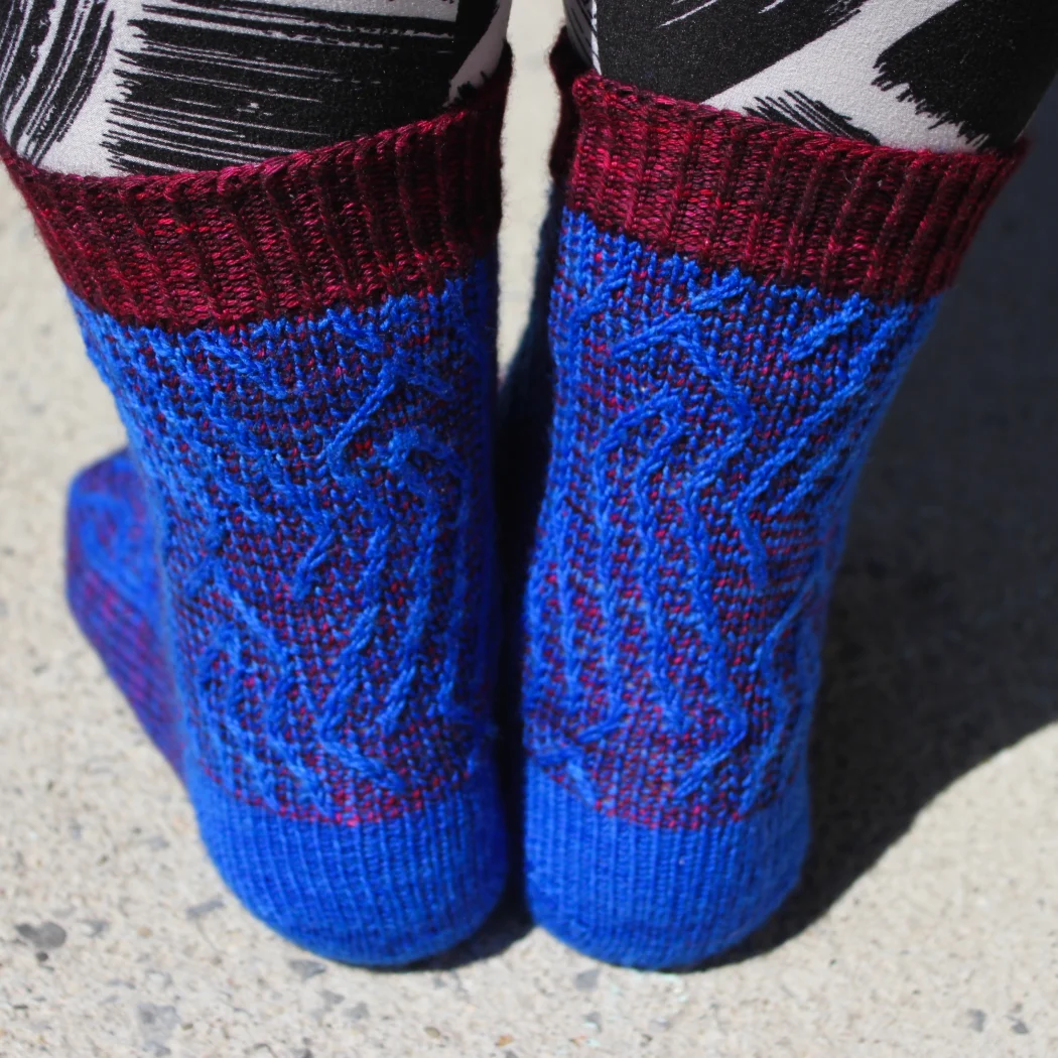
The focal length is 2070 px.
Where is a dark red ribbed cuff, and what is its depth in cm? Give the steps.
Position in the image: (767, 189)
Endpoints: (557, 142), (970, 237)
Size in the image = √((970 - 557)² + (237 - 142)²) = 424 px
Actual size ≈ 9.5 cm
Depth = focal length × actual size / size in the image = 2070 × 9.5 / 424 = 46.4 cm
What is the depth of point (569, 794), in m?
0.549
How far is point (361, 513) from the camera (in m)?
0.497
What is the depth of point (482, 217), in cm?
49.2
